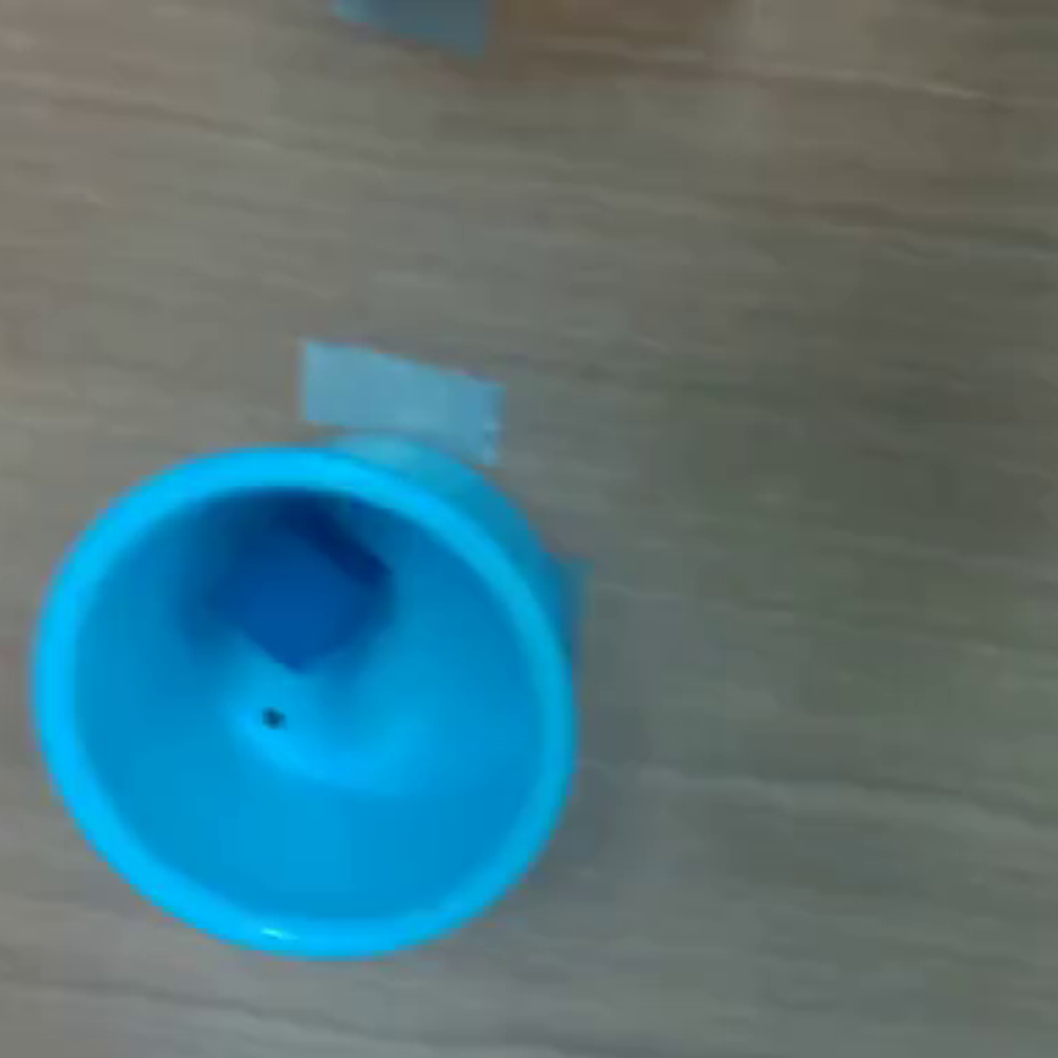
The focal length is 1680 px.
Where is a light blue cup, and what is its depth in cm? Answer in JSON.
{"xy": [332, 808], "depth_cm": 38.2}
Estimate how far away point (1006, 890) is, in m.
0.40
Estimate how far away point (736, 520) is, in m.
0.38
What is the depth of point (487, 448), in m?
0.38
